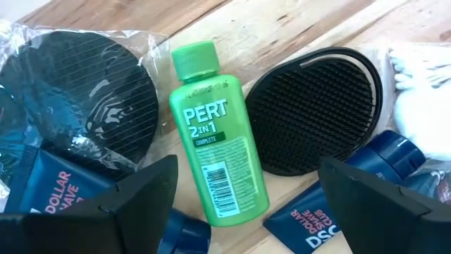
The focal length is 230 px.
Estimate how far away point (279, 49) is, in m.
0.138
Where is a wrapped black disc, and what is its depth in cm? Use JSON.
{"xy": [77, 99], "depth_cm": 11.3}
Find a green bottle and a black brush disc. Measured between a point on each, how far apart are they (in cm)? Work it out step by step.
Green bottle: at (214, 141), depth ≈ 11.4 cm
Black brush disc: at (318, 112), depth ≈ 14.5 cm
Offset across the image ≈ 6.6 cm
Depth offset = 14.5 - 11.4 = 3.1 cm
Total distance = sqrt(offset across the image^2 + depth offset^2) = sqrt(6.6^2 + 3.1^2) = 7.3 cm
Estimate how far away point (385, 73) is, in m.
0.152
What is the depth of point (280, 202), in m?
0.157
